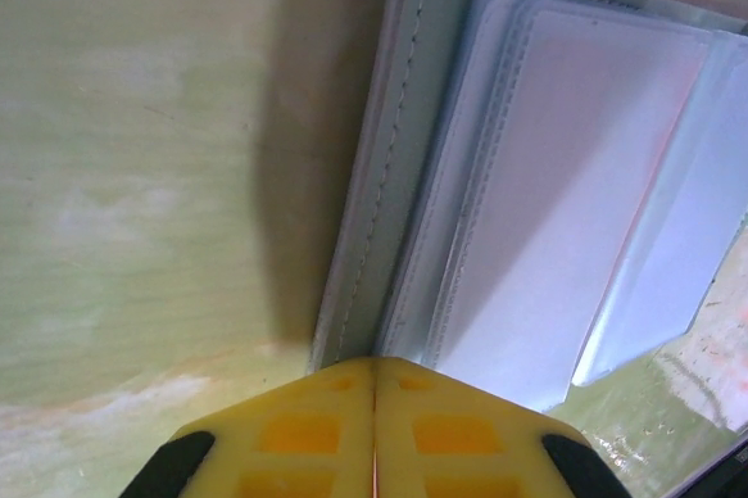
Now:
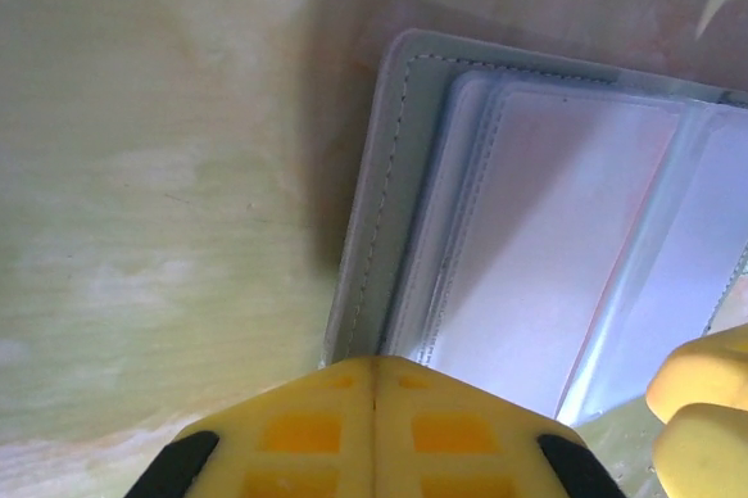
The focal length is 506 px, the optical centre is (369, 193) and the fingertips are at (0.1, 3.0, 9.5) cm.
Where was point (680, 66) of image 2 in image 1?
out of view
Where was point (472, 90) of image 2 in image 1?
[498, 6]
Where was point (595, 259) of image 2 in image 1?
[617, 207]
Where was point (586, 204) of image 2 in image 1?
[609, 142]
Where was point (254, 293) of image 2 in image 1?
[251, 232]
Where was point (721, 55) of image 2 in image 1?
out of view
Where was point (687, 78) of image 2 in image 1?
[710, 9]
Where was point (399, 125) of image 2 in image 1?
[414, 45]
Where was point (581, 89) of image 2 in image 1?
[612, 12]
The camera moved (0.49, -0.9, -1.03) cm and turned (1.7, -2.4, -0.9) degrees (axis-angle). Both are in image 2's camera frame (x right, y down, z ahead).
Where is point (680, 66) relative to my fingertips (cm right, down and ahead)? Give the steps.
Same point in image 1: out of view, so can't triangulate
Depth by eye ≈ 11.9 cm
Right of the camera = (x − centre x) × depth / focal length = (680 − 369) × 11.9 / 506 = 7.3 cm
Down from the camera = (y − centre y) × depth / focal length = (66 − 193) × 11.9 / 506 = -3.0 cm
From the fingertips = (right, down, depth) − fingertips = (7.3, -3.0, 11.9) − (0.1, 3.0, 9.5) = (7.2, -6.0, 2.4) cm
Would the fingertips close on that exact spot? no
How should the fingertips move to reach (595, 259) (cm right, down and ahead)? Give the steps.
Same point in image 1: (617, 207)
Lens distortion: small
With the camera's turn undone = (617, 207) rotated by (-1.7, 2.4, 0.9) degrees = (644, 227)
Shift in x = 644 − 595 = 49 px
Pixels from centre = 644 − 369 = 275 px
Depth = (focal length × move right − pixels from centre × move ahead) / shift = (506 × 0.49 − 275 × (-1.03)) / 49 = (247.94 − (-283.25)) / 49 = 531.19 / 49 = 10.8 cm
Right of the camera = (x − centre x) × depth / focal length = (595 − 369) × 10.8 / 506 = 4.8 cm
Down from the camera = (y − centre y) × depth / focal length = (259 − 193) × 10.8 / 506 = 1.4 cm
From the fingertips = (right, down, depth) − fingertips = (4.8, 1.4, 10.8) − (0.1, 3.0, 9.5) = (4.7, -1.6, 1.3) cm
Would the fingertips close on that exact spot? no
